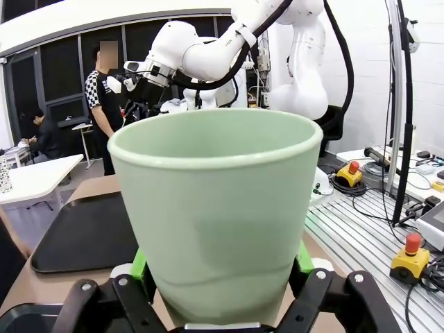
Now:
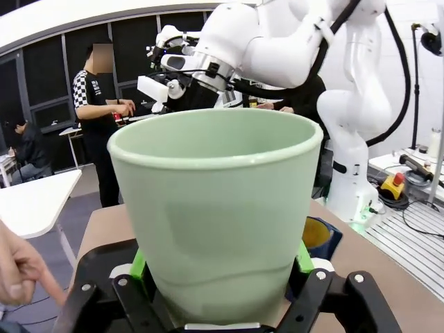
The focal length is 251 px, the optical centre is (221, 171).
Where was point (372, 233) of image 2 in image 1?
[315, 212]
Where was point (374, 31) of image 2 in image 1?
[317, 30]
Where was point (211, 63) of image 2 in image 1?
[154, 66]
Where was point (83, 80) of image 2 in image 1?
[95, 80]
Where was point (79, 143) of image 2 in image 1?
[91, 138]
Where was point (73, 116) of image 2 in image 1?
[86, 113]
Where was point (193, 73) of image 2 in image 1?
[143, 73]
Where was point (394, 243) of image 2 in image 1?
[334, 222]
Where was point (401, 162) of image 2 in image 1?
[366, 155]
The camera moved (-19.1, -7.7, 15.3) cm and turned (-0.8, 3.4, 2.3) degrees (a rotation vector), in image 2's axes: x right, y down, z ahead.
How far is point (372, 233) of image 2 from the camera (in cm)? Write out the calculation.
Same point in image 1: (315, 212)
Lens distortion: too large to triangulate
Depth ≈ 66.1 cm
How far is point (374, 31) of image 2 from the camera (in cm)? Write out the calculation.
Same point in image 1: (317, 30)
Lens distortion: too large to triangulate
Depth ≈ 54.0 cm
